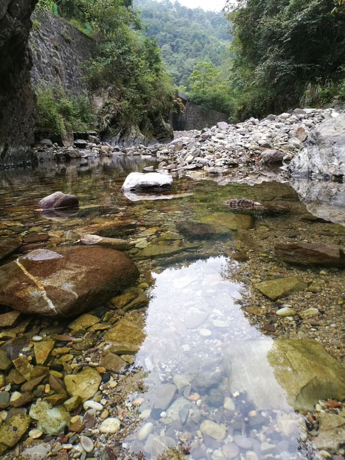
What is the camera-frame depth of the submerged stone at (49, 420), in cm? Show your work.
Edge pixels: (28, 414), (70, 414)
True size parallel to the image plane ≈ 12.9 cm
Size in pixels = 70 - 28 = 42 px
Focal length ≈ 270 px
Distance from the camera = focal length * true size / size in pixels = 270 * 12.9 / 42 = 82.9 cm
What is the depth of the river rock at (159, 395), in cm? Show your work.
Edge pixels: (145, 397), (174, 397)
True size parallel to the image plane ≈ 9.5 cm
Size in pixels = 174 - 145 = 29 px
Distance from the camera = focal length * true size / size in pixels = 270 * 9.5 / 29 = 88.4 cm
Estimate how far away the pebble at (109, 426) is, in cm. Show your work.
Edge pixels: (99, 428), (120, 428)
True size parallel to the image plane ≈ 6.2 cm
Size in pixels = 120 - 99 = 21 px
Distance from the camera = focal length * true size / size in pixels = 270 * 6.2 / 21 = 79.7 cm
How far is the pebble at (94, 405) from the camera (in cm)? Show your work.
Edge pixels: (82, 404), (103, 406)
True size parallel to the image plane ≈ 6.7 cm
Size in pixels = sqrt((103 - 82)^2 + (406 - 404)^2) = 21 px
Distance from the camera = focal length * true size / size in pixels = 270 * 6.7 / 21 = 86.1 cm
